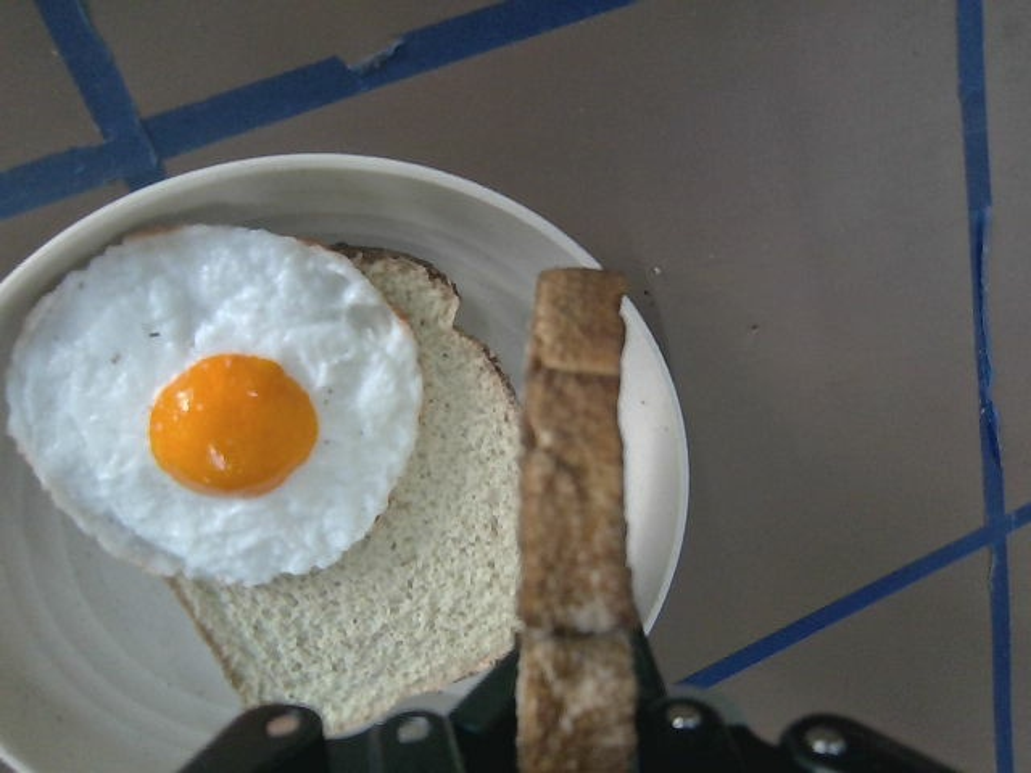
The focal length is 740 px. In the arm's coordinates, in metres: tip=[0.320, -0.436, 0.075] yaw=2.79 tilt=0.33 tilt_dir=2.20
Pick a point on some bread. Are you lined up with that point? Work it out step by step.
Bread: at (577, 612)
Where the gripper would land: (504, 537)
Error right in the picture ≈ -0.011 m (as if seen from straight overhead; perspective puts the point's pixel right of the landing spot)
Error up in the picture ≈ 0.034 m (as if seen from straight overhead; perspective puts the point's pixel below the landing spot)
Picture right, in the arm's axes = (cos(yaw), sin(yaw)) = (cos(2.79), sin(2.79)) = (-0.939, 0.344)
Picture up, in the arm's axes = (-sin(yaw), cos(yaw)) = (-0.344, -0.939)
Move = error right × picture right + error up × picture up = -0.011 × (-0.939, 0.344) + 0.034 × (-0.344, -0.939) = (-0.001, -0.036) m
Goal = tip + move = (0.320, -0.436) + (-0.001, -0.036) = (0.319, -0.472) m
Distance to move = √((-0.001)² + (-0.036)²) = 0.036 m
Lined up (within 0.02 m)? 0.036 ≥ 0.02, so no
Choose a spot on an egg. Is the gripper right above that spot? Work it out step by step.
Egg: at (216, 382)
Where the gripper would land: (504, 537)
Error right in the picture ≈ -0.069 m
Error up in the picture ≈ 0.057 m
Picture right, in the arm's axes = (cos(yaw), sin(yaw)) = (cos(2.79), sin(2.79)) = (-0.939, 0.344)
Picture up, in the arm's axes = (-sin(yaw), cos(yaw)) = (-0.344, -0.939)
Move = error right × picture right + error up × picture up = -0.069 × (-0.939, 0.344) + 0.057 × (-0.344, -0.939) = (0.045, -0.077) m
Goal = tip + move = (0.320, -0.436) + (0.045, -0.077) = (0.365, -0.513) m
Distance to move = √(0.045² + (-0.077)²) = 0.089 m
Lined up (within 0.02 m)? 0.089 ≥ 0.02, so no
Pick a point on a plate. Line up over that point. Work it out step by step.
Plate: at (113, 685)
Where the gripper would land: (504, 537)
Error right in the picture ≈ -0.110 m
Error up in the picture ≈ -0.034 m
Picture right, in the arm's axes = (cos(yaw), sin(yaw)) = (cos(2.79), sin(2.79)) = (-0.939, 0.344)
Picture up, in the arm's axes = (-sin(yaw), cos(yaw)) = (-0.344, -0.939)
Move = error right × picture right + error up × picture up = -0.110 × (-0.939, 0.344) + (-0.034) × (-0.344, -0.939) = (0.115, -0.006) m
Goal = tip + move = (0.320, -0.436) + (0.115, -0.006) = (0.435, -0.442) m
Distance to move = √(0.115² + (-0.006)²) = 0.115 m
Already lined up (within 0.02 m)? 0.115 ≥ 0.02, so no
